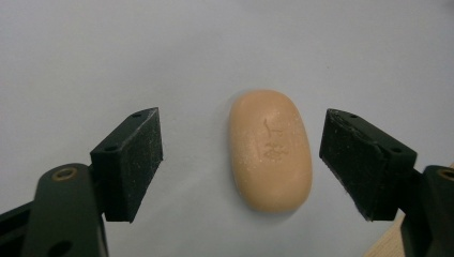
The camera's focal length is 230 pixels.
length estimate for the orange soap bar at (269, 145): 9 cm
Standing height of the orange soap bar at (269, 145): 3 cm
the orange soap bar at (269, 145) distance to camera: 16 cm
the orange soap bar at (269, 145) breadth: 5 cm
